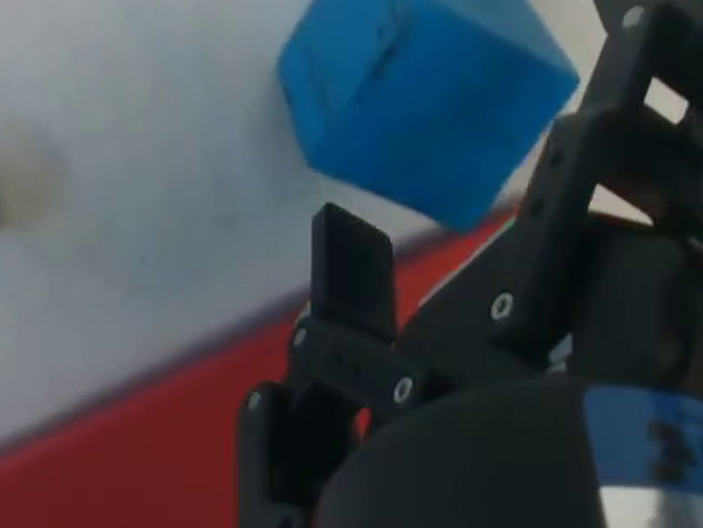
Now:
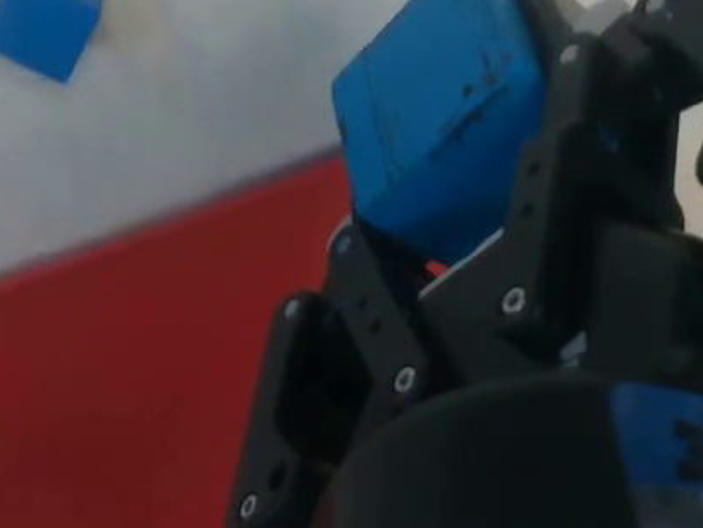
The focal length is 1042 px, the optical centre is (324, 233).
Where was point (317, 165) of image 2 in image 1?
[281, 311]
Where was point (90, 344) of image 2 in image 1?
[53, 524]
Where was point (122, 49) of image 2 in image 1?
[25, 227]
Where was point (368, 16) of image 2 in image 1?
hidden
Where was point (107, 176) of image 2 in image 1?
[36, 358]
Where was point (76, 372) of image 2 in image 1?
out of view
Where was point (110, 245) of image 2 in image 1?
[54, 428]
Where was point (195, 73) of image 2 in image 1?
[117, 239]
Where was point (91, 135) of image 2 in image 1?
[8, 320]
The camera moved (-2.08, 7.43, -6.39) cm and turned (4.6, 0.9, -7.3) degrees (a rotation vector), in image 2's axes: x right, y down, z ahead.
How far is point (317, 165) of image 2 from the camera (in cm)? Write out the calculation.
Same point in image 1: (281, 311)
Lens distortion: small
Without the rotation = (281, 311) rotated by (-4.6, -0.9, 7.3) degrees = (249, 388)
Parallax in y = 388 - 165 = 223 px
Pixels from centre = 388 - 233 = 155 px
Depth = (focal length × move down - pixels from centre × move ahead) / parallax = (1042 × 7.43 - 155 × (-6.39)) / 223 = (7742.06 - (-990.45)) / 223 = 8732.51 / 223 = 39.2 cm
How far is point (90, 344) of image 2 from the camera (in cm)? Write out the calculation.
Same point in image 1: (53, 524)
Lens distortion: small
Without the rotation = (53, 524) rotated by (-4.6, -0.9, 7.3) degrees = (-13, 578)
Parallax in y = 578 - 344 = 234 px
Pixels from centre = 578 - 233 = 345 px
Depth = (focal length × move down - pixels from centre × move ahead) / parallax = (1042 × 7.43 - 345 × (-6.39)) / 234 = (7742.06 - (-2204.55)) / 234 = 9946.61 / 234 = 42.5 cm
